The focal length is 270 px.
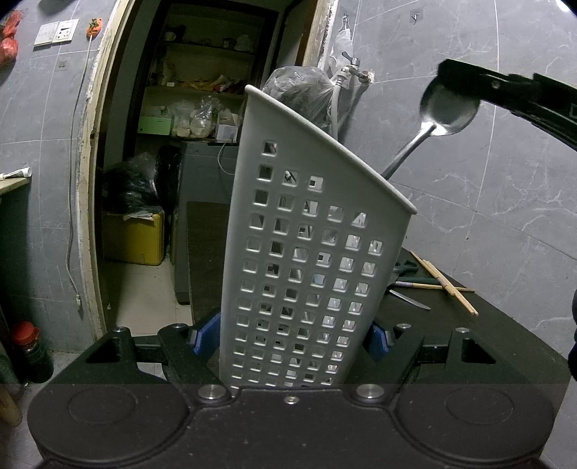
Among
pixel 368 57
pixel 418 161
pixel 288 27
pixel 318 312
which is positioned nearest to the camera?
pixel 318 312

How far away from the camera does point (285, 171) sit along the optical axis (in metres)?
0.090

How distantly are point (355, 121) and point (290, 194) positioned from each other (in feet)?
2.913

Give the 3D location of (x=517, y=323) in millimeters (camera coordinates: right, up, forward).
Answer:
(408, -134, 344)

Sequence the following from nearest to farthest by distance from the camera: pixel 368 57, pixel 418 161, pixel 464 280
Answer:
pixel 464 280 < pixel 418 161 < pixel 368 57

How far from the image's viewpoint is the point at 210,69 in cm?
172.5

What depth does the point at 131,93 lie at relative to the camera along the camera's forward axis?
151.1cm

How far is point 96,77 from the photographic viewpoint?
1.903ft

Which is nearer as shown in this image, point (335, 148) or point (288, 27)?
point (335, 148)

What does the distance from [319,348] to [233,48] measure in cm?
230.6

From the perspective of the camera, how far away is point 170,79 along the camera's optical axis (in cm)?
162.4

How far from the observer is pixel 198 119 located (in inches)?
74.14

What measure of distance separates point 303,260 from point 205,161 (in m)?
1.230

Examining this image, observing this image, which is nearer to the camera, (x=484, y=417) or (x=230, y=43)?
(x=484, y=417)

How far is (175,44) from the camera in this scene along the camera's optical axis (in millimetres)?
1517

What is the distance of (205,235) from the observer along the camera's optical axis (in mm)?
446

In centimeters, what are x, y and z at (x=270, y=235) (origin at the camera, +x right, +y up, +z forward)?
(-0.7, 0.5, 9.9)

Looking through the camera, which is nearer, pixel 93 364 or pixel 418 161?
pixel 93 364

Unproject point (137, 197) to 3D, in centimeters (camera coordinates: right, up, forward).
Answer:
(-99.8, 33.6, 155.7)

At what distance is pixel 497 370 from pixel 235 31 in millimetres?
2448

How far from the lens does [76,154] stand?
651mm

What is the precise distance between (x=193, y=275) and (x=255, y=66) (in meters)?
2.071

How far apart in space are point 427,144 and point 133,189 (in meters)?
1.692
